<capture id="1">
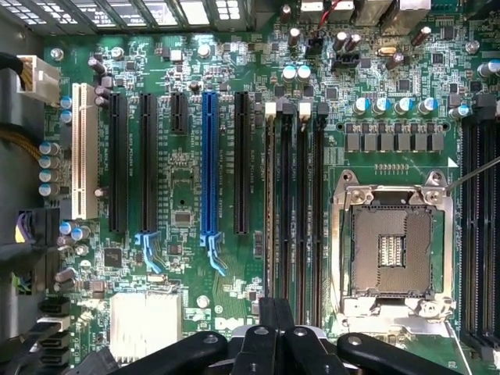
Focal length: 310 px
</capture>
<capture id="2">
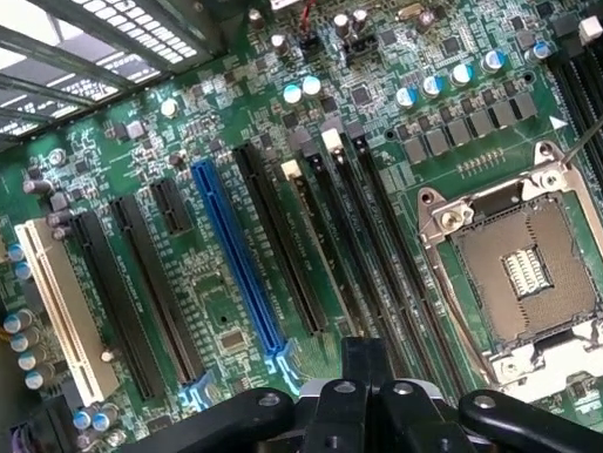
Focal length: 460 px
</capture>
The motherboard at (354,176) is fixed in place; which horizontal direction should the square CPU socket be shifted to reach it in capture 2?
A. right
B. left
B
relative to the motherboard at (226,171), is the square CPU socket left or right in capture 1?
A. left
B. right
B
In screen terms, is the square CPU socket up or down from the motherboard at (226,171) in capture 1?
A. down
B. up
A
